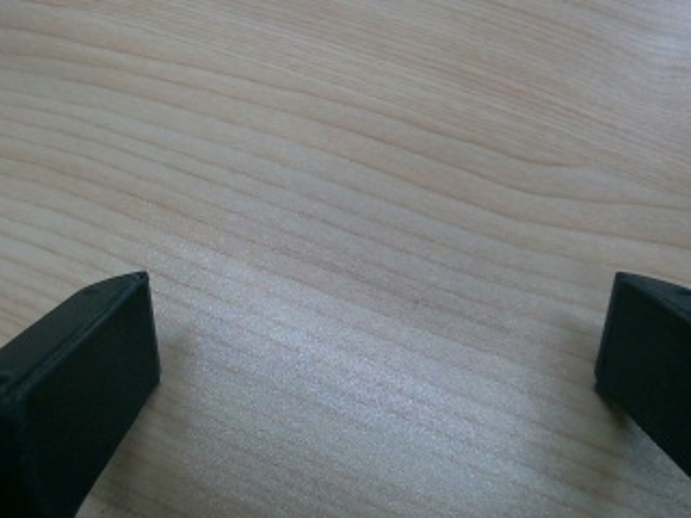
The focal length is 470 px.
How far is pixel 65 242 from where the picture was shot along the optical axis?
0.369 feet

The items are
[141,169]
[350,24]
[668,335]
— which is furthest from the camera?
[350,24]

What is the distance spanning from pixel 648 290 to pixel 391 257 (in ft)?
0.172

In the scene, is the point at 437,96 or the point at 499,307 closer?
the point at 499,307

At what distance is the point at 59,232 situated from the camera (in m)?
0.114

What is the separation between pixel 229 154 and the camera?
12.5 cm

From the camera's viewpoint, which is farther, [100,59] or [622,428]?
[100,59]

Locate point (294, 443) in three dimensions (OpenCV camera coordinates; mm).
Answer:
(-10, 37, 94)

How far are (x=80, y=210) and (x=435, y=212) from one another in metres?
0.089

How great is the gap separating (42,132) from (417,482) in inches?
5.15

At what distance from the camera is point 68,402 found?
60 millimetres

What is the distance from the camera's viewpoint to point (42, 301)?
0.347 feet

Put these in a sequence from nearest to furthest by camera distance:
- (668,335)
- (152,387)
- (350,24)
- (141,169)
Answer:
(668,335) < (152,387) < (141,169) < (350,24)

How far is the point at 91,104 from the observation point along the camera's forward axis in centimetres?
13.2

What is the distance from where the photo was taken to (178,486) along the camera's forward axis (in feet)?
0.294

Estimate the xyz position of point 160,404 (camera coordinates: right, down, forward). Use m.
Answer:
(-0.038, 0.030, 0.096)

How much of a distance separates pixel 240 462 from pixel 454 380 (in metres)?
0.047

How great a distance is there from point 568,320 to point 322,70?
0.096m

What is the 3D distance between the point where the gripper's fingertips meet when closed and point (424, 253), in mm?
15

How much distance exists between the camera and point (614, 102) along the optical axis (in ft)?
0.443

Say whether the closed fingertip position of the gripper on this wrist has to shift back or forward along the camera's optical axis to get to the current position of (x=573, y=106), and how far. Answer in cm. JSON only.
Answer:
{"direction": "forward", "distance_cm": 2.2}

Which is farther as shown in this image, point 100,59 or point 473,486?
point 100,59

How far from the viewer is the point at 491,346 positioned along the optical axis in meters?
0.103

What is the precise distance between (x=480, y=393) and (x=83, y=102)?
0.431ft

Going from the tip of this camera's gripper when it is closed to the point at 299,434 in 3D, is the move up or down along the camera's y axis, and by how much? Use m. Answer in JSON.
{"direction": "down", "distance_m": 0.029}

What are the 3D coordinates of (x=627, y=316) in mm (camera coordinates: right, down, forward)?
(48, 10, 80)

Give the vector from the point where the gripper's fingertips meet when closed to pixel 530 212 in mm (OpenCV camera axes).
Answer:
(40, -18, 6)
